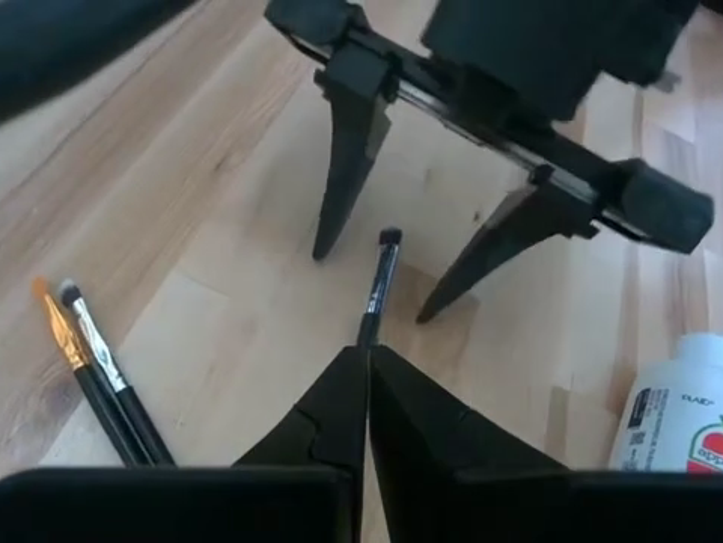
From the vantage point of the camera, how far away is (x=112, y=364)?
0.175 meters

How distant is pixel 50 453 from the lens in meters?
0.158

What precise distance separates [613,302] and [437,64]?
16.2 cm

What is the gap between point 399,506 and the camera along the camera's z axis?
0.079m

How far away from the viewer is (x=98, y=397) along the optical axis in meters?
0.169

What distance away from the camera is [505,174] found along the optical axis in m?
0.297

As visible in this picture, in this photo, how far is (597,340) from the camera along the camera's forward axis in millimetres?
253

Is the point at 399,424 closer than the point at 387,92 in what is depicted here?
Yes

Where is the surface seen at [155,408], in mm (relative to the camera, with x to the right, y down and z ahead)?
(-76, 51, 175)

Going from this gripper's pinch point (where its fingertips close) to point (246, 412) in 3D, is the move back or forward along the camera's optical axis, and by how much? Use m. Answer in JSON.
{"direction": "forward", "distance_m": 0.075}

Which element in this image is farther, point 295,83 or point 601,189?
point 295,83

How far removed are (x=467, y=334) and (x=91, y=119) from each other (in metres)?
0.209

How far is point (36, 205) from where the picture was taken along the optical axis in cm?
20.0

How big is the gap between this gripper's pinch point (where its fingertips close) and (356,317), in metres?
0.109

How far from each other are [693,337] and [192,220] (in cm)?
23.6

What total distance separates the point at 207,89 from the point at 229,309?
0.132 m

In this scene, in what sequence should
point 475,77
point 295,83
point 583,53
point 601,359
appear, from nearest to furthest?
1. point 583,53
2. point 475,77
3. point 601,359
4. point 295,83

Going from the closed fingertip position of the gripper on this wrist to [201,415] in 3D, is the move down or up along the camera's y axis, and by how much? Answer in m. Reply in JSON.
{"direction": "down", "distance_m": 0.034}

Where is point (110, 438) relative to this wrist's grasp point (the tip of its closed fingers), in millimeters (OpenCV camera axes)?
(-91, 38, 55)

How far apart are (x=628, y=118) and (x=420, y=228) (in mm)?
215

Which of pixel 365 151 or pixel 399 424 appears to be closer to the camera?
pixel 399 424

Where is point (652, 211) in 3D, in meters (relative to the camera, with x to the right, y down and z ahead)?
(0.113, -0.023, 0.196)

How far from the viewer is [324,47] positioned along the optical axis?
200mm

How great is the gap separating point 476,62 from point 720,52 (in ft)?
1.455

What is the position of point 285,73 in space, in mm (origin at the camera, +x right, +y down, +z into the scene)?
(-45, -117, 286)

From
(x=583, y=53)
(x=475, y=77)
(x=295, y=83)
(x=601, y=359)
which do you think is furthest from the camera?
(x=295, y=83)

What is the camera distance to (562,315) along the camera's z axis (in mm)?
255
